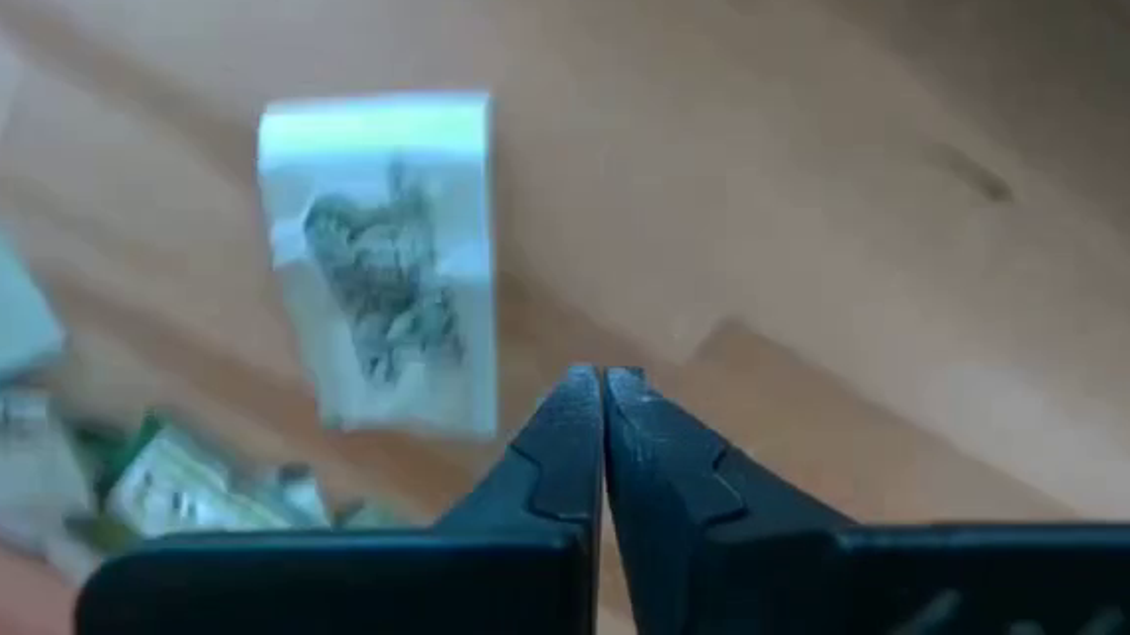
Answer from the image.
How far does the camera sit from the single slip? approx. 103 mm
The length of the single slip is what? approx. 59 mm
